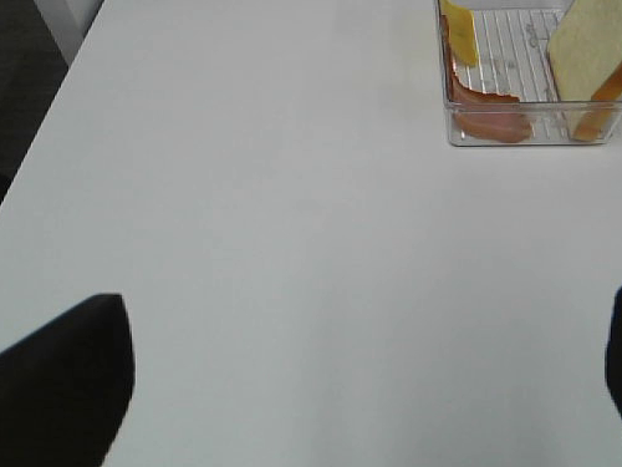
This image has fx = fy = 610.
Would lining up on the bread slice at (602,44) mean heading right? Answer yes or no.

Yes.

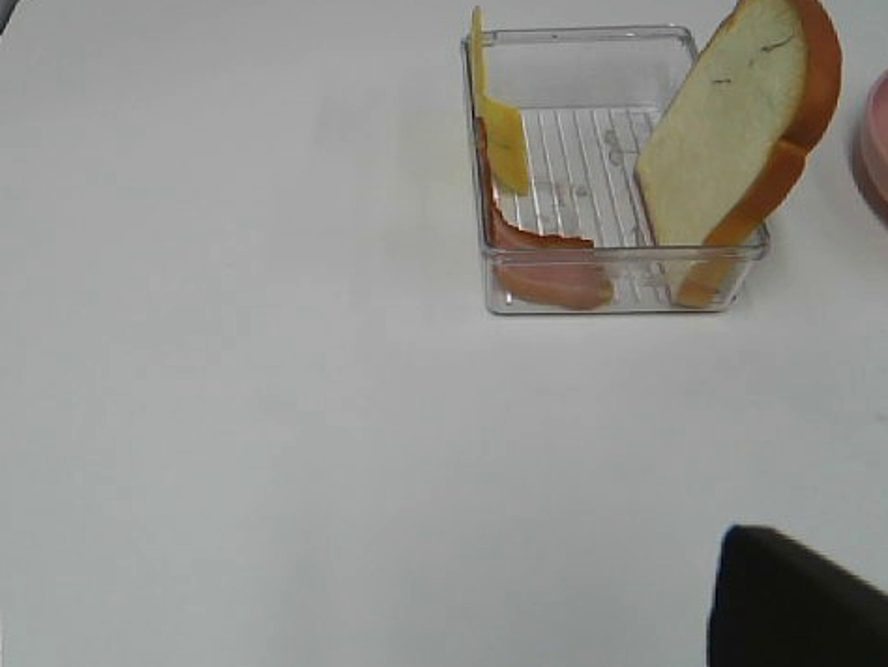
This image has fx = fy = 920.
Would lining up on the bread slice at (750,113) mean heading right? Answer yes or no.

Yes.

